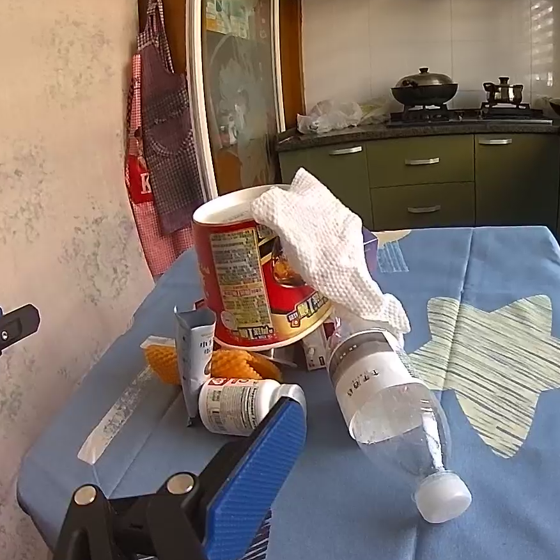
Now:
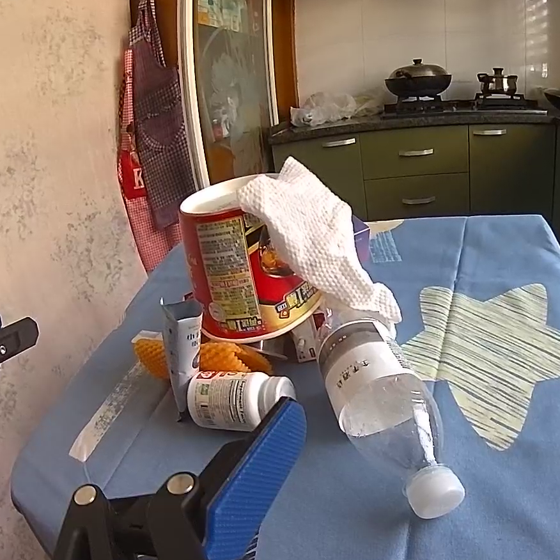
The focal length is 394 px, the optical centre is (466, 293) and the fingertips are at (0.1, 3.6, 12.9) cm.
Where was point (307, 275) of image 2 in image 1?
[318, 286]
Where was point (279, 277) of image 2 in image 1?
[291, 287]
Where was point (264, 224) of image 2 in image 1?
[277, 235]
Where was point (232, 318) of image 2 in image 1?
[244, 327]
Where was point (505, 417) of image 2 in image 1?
[510, 426]
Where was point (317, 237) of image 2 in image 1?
[328, 248]
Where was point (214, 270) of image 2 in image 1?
[227, 280]
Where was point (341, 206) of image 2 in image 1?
[352, 218]
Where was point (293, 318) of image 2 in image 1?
[303, 327]
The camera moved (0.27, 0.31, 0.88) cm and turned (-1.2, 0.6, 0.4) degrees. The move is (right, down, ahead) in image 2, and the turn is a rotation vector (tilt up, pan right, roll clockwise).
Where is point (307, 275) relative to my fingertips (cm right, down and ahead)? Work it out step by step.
In image 1: (318, 286)
Lens distortion: small
With the camera's turn undone = (318, 286) rotated by (1.2, -0.6, -0.4) degrees = (313, 279)
Disparity in x = 313 − 307 = 6 px, too small to triangulate
Estimated depth ≈ 28.5 cm
Right of the camera ≈ -12.3 cm
Down from the camera ≈ -1.3 cm
Offset = (right, down, depth) − fingertips = (-12.3, -1.3, 28.5) − (0.1, 3.6, 12.9) = (-12.4, -4.9, 15.6) cm
Between the fingers? no
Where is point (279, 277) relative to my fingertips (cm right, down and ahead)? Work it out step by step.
In image 1: (291, 287)
Lens distortion: too large to triangulate
Estimated depth ≈ 28.3 cm
Right of the camera ≈ -14.6 cm
Down from the camera ≈ -1.2 cm
Offset = (right, down, depth) − fingertips = (-14.6, -1.2, 28.3) − (0.1, 3.6, 12.9) = (-14.7, -4.8, 15.4) cm
Between the fingers? no
